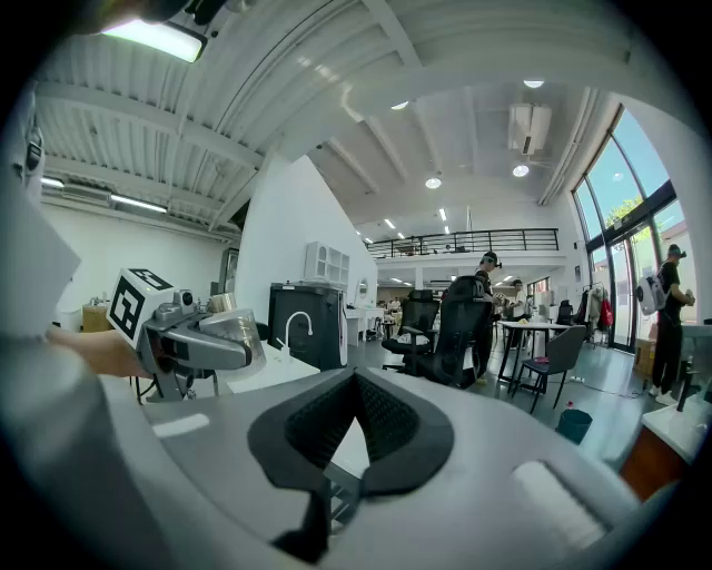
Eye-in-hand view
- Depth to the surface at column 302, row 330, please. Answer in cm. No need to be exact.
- 119 centimeters
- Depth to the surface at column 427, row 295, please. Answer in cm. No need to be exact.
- 202 centimeters
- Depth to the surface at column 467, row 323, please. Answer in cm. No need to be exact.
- 105 centimeters
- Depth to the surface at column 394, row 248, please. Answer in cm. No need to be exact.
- 619 centimeters
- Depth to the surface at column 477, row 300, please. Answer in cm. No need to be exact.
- 95 centimeters
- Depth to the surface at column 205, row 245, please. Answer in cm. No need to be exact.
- 299 centimeters
